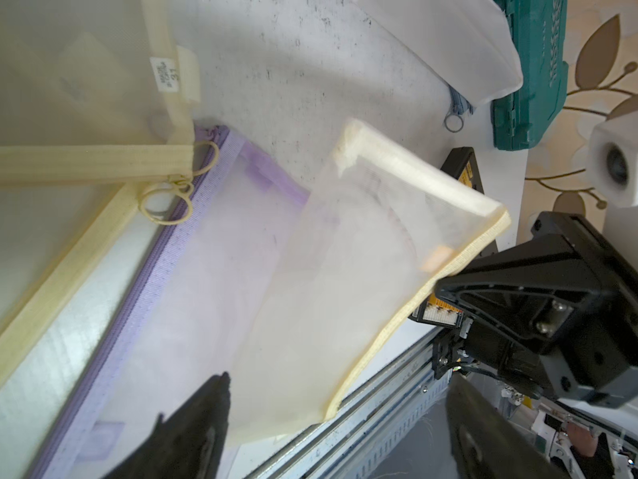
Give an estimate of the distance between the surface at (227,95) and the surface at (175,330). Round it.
A string stretched from the surface at (227,95) to the surface at (175,330) would measure 14 cm.

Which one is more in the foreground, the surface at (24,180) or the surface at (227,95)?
Between the surface at (24,180) and the surface at (227,95), the one more in the foreground is the surface at (24,180).

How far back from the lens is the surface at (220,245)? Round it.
The distance from the camera to the surface at (220,245) comes out to 18 cm.

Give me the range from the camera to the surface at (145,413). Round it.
The depth of the surface at (145,413) is 18 cm.

